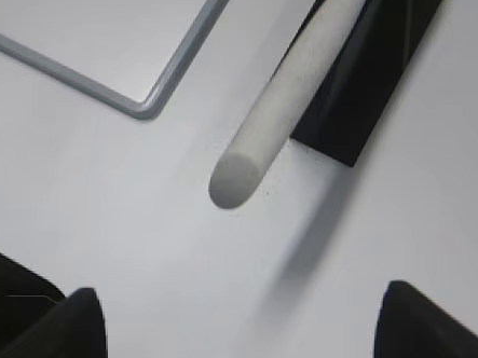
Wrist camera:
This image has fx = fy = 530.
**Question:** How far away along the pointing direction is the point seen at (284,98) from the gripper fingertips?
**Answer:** ~10.1 cm

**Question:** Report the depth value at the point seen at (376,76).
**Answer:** ~34.4 cm

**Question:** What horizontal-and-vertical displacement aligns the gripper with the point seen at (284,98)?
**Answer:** Right 1.8 cm, up 3.1 cm

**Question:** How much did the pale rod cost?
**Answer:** The photo can't tell me its price.

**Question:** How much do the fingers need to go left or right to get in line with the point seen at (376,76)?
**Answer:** Right 9.1 cm

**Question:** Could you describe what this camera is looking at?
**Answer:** A pale grey rod with a flat, round end reaches in from the top, beside a flat black rectangular piece, over a smooth whitish surface. A thin grey frame with a rounded corner shows at the upper left. Dark, blurry shapes that are probably parts of the gripper poke in at the bottom corners.

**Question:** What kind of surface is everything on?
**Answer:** A smooth, plain white or light grey surface.

